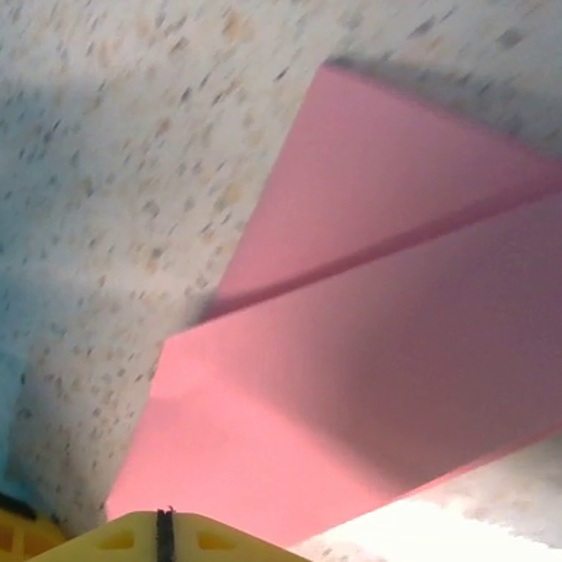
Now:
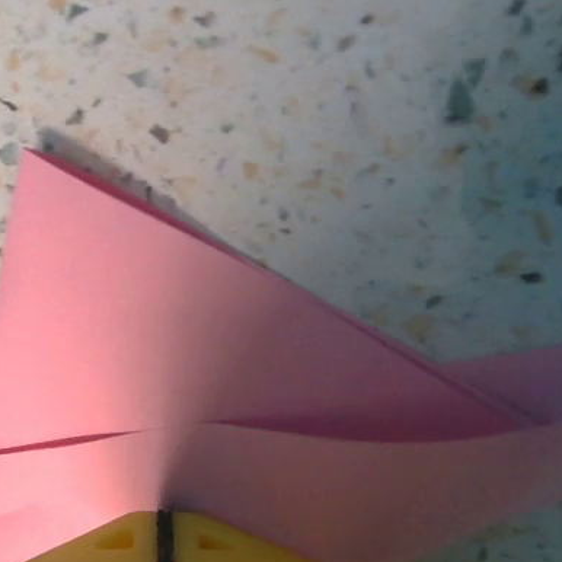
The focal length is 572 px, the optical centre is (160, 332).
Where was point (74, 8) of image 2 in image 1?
out of view
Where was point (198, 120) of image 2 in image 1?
[551, 26]
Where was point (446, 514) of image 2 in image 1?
out of view
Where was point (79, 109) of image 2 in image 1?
[424, 24]
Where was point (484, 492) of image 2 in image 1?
out of view
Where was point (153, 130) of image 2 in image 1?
[500, 37]
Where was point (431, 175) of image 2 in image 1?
out of view
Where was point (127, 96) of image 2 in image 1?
[479, 10]
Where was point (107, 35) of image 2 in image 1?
out of view
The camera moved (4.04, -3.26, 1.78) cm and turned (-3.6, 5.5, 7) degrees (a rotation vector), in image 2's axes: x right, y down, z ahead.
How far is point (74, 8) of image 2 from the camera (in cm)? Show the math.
Same point in image 1: out of view, so can't triangulate
Estimated depth ≈ 7.5 cm
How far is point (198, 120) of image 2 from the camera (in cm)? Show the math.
Same point in image 1: (551, 26)
Lens distortion: small
Corrected for the turn = (551, 26) rotated by (3.6, -5.5, -7) degrees = (448, -45)
Disparity in x = 448 - 198 = 250 px
Pixels from centre = 448 - 160 = 288 px
Depth = (focal length × move right - pixels from centre × move ahead) / disparity = (572 × 4.04 - 288 × 1.78) / 250 = (2310.88 - 512.64) / 250 = 1798.24 / 250 = 7.2 cm
